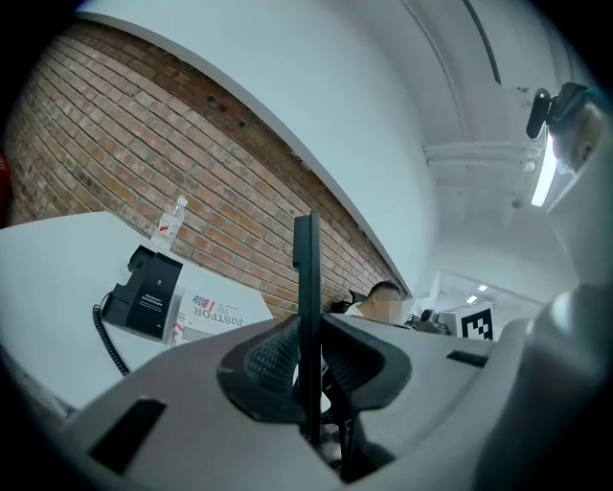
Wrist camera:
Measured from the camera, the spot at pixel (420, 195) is 133.6 cm away.
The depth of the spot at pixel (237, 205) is 59.4 cm.
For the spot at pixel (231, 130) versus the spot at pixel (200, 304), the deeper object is the spot at pixel (231, 130).
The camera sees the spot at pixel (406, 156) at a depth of 104.9 cm.
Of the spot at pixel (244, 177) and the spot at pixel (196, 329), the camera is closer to the spot at pixel (196, 329).
